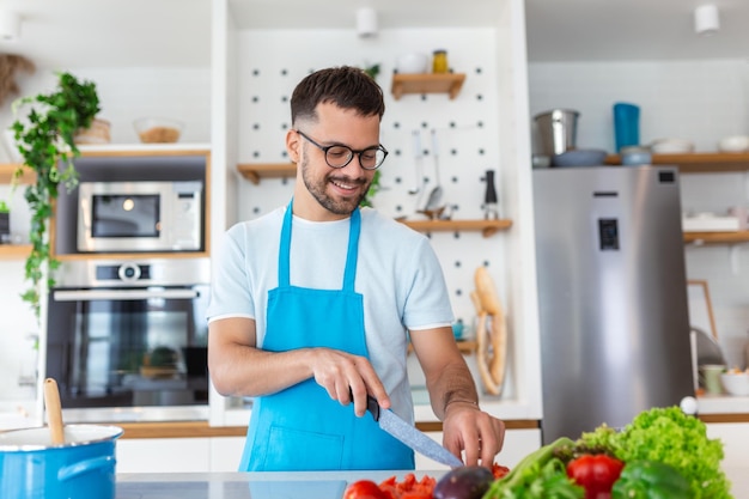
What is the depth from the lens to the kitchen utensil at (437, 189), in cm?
318.0
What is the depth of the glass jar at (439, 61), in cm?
320.1
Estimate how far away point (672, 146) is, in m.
3.377
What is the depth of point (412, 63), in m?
3.162
